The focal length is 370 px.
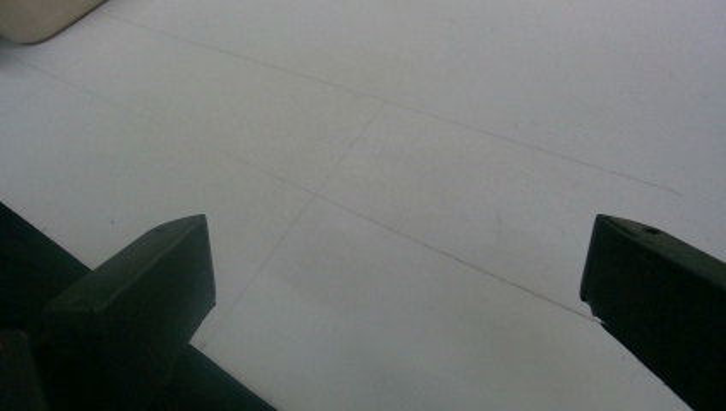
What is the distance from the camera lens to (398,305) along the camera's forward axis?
0.193 m

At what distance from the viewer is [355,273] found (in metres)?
0.205

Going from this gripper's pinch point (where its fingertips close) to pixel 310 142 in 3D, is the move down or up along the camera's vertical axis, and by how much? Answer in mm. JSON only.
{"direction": "up", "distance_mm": 50}

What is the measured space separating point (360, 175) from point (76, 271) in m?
0.186

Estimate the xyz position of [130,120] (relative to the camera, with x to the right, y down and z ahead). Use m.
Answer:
(-0.188, -0.068, 0.300)

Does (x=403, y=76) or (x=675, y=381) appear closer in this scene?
(x=675, y=381)

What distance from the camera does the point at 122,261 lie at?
67 millimetres

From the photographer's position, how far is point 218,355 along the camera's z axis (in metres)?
0.191

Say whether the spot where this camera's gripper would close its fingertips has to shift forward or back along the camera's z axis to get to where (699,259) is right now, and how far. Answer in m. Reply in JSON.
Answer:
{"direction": "back", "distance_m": 0.045}

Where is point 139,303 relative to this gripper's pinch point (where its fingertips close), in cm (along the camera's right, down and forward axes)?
(-4.6, 1.0, -5.1)

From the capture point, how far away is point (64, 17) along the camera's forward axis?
38.3 centimetres

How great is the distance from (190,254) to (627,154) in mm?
248

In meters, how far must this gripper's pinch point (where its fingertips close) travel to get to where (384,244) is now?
0.102

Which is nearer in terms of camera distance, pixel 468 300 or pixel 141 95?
pixel 468 300

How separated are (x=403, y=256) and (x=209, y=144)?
0.168 meters

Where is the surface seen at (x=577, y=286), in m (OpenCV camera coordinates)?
(0.108, 0.041, 0.185)

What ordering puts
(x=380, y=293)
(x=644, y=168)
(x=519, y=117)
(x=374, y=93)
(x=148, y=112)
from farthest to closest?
(x=148, y=112), (x=374, y=93), (x=519, y=117), (x=644, y=168), (x=380, y=293)

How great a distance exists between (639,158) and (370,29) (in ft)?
0.745

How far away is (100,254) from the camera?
23.3cm

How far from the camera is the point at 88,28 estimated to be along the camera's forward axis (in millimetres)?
386

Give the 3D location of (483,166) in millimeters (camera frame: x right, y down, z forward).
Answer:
(76, -24, 233)

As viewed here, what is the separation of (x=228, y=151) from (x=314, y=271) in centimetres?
11.8

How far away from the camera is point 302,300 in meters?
0.201

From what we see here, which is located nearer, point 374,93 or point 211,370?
point 211,370

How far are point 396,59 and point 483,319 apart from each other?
0.212 m

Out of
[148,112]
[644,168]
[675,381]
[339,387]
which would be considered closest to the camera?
[675,381]

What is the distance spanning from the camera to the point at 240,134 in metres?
0.276
